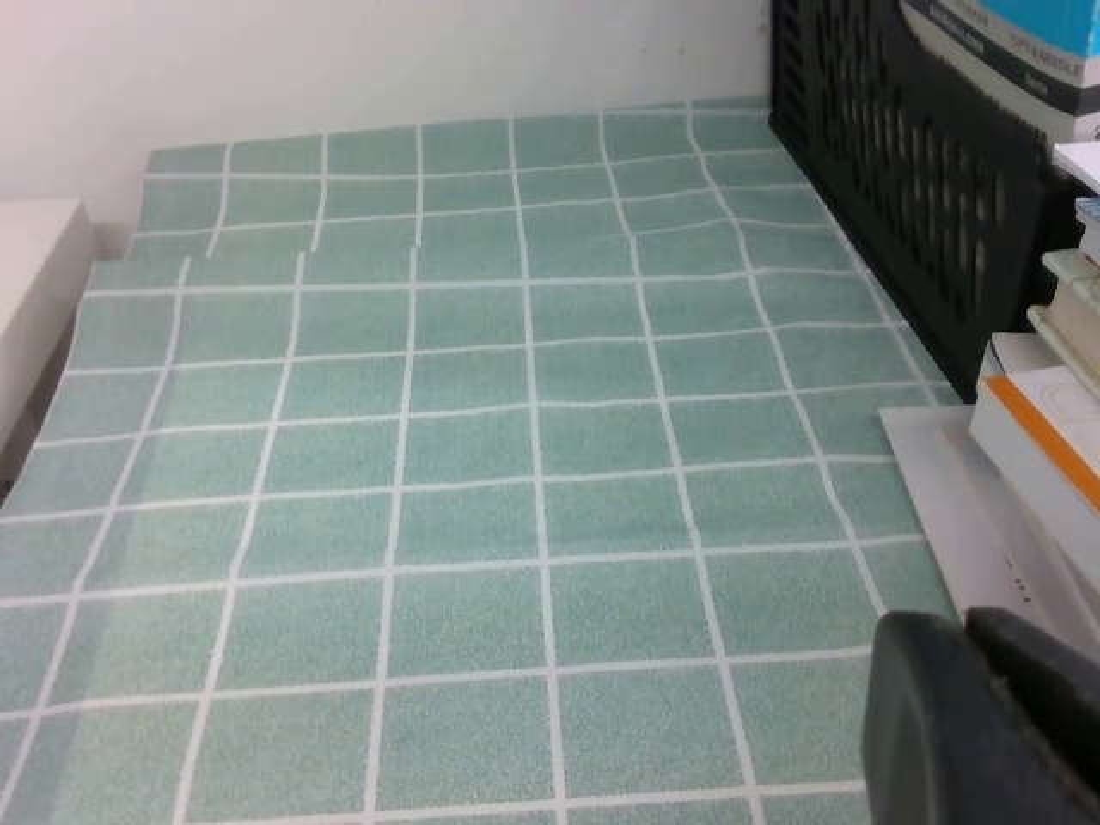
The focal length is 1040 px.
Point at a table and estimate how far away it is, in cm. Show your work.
Location: (463, 516)
Edge pixels: (27, 467), (883, 459)
Span in the image = sqrt((883 - 27)^2 + (467 - 459)^2) = 856 px
Physical span ≈ 30.3 cm
Distance from the camera = focal length * physical span / span in the image = 1040 * 30.3 / 856 = 36.8 cm
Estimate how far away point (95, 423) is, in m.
0.39
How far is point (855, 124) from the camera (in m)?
0.45
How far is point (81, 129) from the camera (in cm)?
55.1
